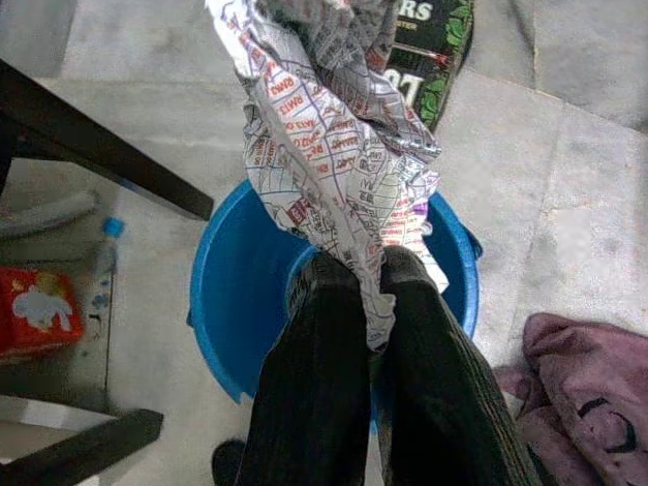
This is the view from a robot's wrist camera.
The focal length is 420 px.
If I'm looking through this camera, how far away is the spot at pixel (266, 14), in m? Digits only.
0.077

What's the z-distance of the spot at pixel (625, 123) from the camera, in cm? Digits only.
61.6

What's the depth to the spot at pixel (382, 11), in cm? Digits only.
9.2

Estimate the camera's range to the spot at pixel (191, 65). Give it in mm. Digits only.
723

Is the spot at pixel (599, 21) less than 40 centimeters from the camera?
no

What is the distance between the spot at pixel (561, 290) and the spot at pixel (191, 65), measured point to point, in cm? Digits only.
69.0

